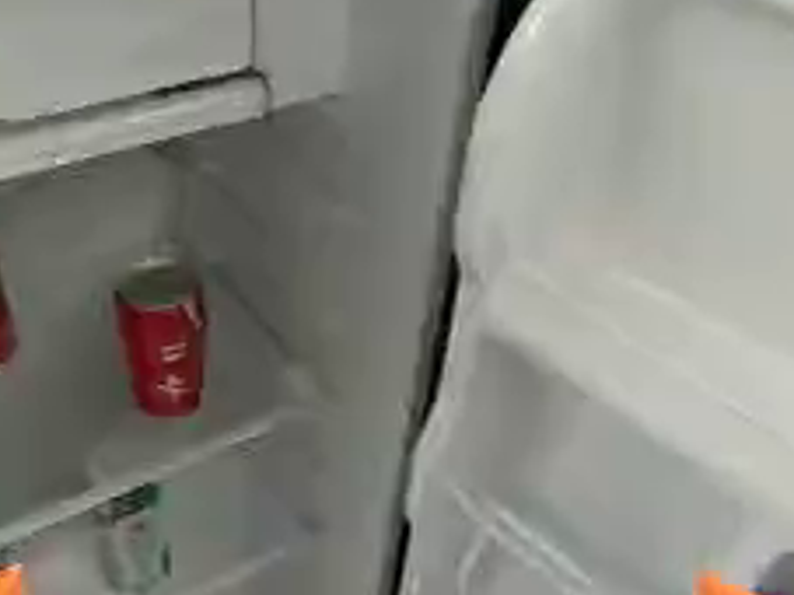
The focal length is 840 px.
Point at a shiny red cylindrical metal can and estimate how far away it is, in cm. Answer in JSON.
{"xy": [162, 295], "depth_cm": 53.9}
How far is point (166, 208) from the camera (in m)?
0.746
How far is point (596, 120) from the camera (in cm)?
33.2
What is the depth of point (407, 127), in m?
0.425
